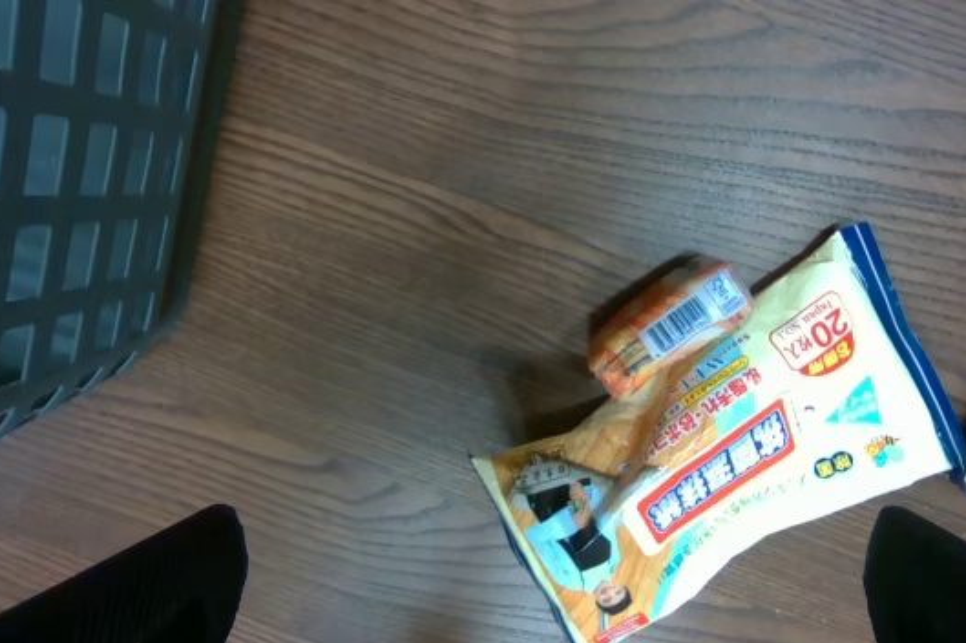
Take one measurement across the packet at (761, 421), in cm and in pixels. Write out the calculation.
True size ≈ 21.8 cm
Opposite edges: (514, 548), (916, 342)
Apparent size = sqrt((916 - 514)^2 + (548 - 342)^2) = 452 px
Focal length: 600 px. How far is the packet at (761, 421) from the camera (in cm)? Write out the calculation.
Distance = focal length * true size / apparent size = 600 * 21.8 / 452 = 28.9 cm
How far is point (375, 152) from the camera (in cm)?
30.0
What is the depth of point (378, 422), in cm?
32.7
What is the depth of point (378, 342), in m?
0.319
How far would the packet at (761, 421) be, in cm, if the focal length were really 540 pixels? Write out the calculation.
Distance = focal length * true size / apparent size = 540 * 21.8 / 452 = 26.0 cm
